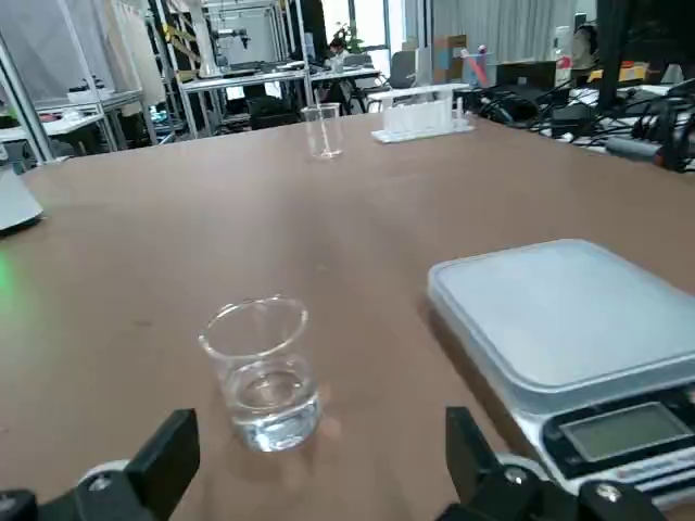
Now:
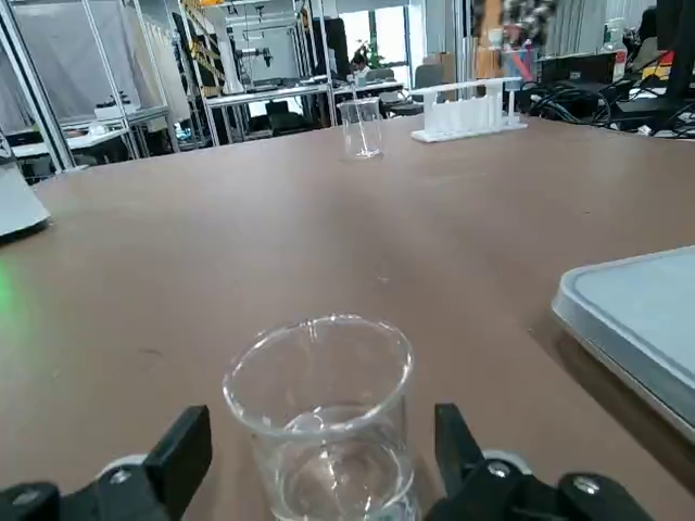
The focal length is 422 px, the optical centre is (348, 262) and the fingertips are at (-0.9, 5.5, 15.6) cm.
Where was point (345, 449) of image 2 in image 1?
[278, 382]
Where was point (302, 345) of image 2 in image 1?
[253, 315]
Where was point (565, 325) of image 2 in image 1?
[430, 304]
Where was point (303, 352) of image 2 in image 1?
[254, 319]
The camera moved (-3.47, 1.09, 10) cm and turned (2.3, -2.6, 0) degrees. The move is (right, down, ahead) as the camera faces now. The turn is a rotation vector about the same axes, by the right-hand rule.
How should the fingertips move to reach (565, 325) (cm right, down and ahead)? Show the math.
Match in image 1: (430, 304)
Lens distortion: small
Corrected for the turn = (430, 304) rotated by (-2.3, 2.6, 0) degrees = (451, 322)
Disparity in x = 451 - 565 = -114 px
Pixels from centre = 451 - 348 = 103 px
Depth = (focal length * move right - pixels from centre * move ahead) / disparity = (422 * (-3.47) - 103 * 10) / (-114) = (-1464.34 - 1030) / (-114) = -2494.34 / (-114) = 21.9 cm
Right of the camera = (x - centre x) * depth / focal length = (565 - 348) * 21.9 / 422 = 11.3 cm
Down from the camera = (y - centre y) * depth / focal length = (325 - 262) * 21.9 / 422 = 3.3 cm
From the fingertips = (right, down, depth) - fingertips = (11.3, 3.3, 21.9) - (-0.9, 5.5, 15.6) = (12.2, -2.2, 6.3) cm
Would the fingertips close on that exact spot? no
